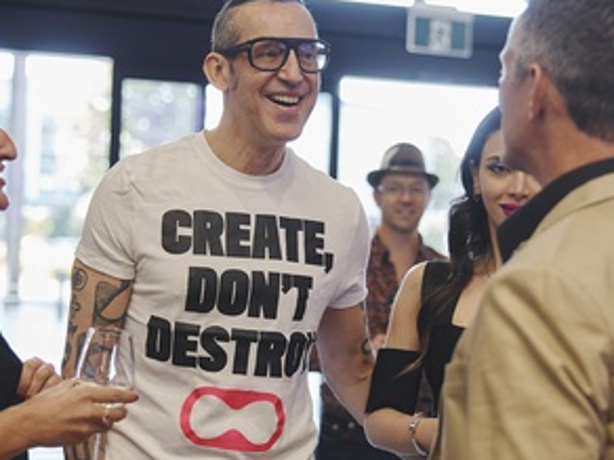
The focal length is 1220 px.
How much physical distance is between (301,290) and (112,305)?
348 millimetres

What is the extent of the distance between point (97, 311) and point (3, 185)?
285 mm

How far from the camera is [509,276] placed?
1.26 meters

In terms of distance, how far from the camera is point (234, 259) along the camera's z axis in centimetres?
219

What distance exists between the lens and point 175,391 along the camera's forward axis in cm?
215

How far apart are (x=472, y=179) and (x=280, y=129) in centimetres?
50

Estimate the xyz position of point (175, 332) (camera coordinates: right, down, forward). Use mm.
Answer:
(-235, 184, 2162)

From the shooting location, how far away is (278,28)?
7.37ft

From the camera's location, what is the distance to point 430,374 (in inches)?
91.7

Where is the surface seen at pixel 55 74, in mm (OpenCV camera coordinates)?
(-1481, -917, 7111)

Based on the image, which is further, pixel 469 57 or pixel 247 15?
pixel 469 57

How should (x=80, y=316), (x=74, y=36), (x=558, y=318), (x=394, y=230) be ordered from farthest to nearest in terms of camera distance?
(x=74, y=36)
(x=394, y=230)
(x=80, y=316)
(x=558, y=318)

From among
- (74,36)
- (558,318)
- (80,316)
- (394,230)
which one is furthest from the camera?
(74,36)

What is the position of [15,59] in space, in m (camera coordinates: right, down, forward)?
(-1.70, -1.00, 7.05)

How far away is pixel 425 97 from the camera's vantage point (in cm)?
809

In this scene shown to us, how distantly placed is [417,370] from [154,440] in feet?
1.70

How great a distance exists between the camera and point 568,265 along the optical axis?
126 centimetres

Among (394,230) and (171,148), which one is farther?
(394,230)

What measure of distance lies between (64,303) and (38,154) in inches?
45.0

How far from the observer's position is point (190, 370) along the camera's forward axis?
2154 mm

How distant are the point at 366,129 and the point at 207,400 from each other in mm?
5839

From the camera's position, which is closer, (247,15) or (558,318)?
(558,318)

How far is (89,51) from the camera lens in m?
7.01
